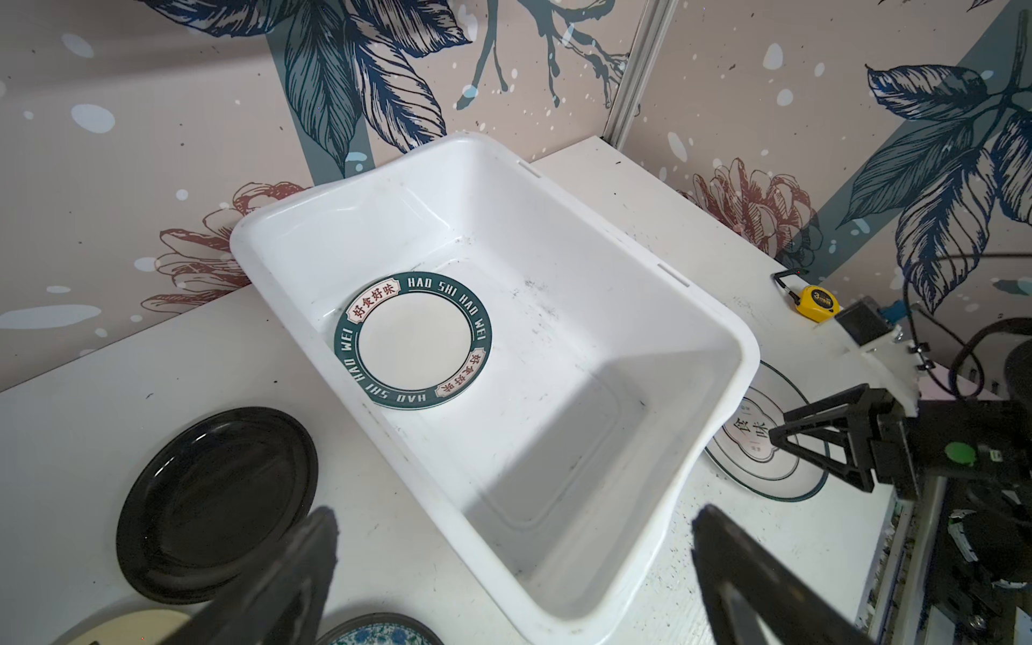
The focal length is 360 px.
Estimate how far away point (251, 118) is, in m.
0.382
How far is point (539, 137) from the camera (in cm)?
71.4
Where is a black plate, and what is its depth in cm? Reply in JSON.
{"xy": [216, 498], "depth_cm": 33.1}
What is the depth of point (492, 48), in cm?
52.5
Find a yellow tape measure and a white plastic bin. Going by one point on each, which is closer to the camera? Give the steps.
Yellow tape measure: at (815, 301), depth ≈ 57.7 cm
White plastic bin: at (542, 468), depth ≈ 39.1 cm
Compare the depths: 39.1 < 57.7
Answer: white plastic bin
